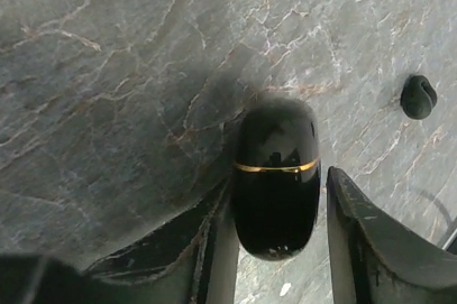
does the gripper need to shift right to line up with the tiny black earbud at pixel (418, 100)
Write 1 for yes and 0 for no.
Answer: 1
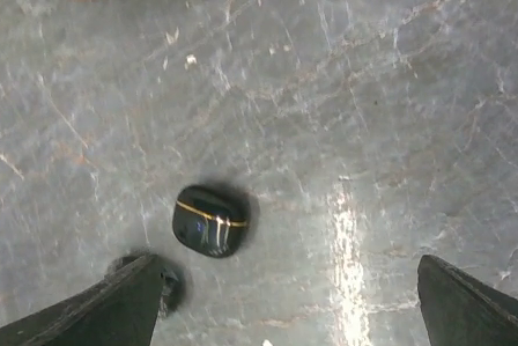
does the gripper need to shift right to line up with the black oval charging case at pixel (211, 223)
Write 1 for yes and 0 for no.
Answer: 0
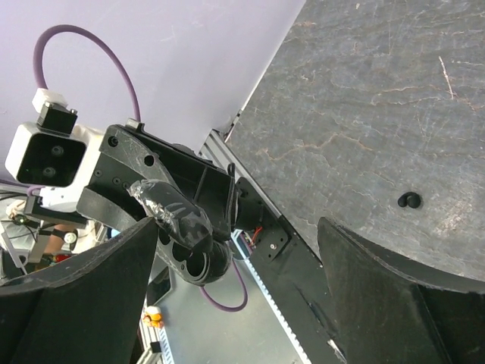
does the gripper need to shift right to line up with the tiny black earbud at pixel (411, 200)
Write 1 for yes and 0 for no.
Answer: 1
